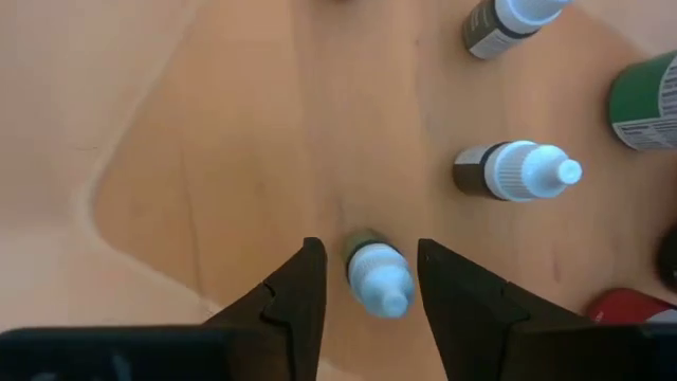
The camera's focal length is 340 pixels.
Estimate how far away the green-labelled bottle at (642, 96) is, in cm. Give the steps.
True span ≈ 3.2 cm
Edge pixels: (642, 62), (642, 149)
Span in the image = 149 - 62 = 87 px
Depth = focal length × true span / span in the image = 340 × 3.2 / 87 = 12.5 cm
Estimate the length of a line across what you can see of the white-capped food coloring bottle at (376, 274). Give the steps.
True span ≈ 1.9 cm
Edge pixels: (349, 286), (408, 262)
Span in the image = √((408 - 349)² + (286 - 262)²) = 64 px
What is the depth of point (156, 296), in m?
0.12
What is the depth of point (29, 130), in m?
0.12
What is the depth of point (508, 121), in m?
0.13
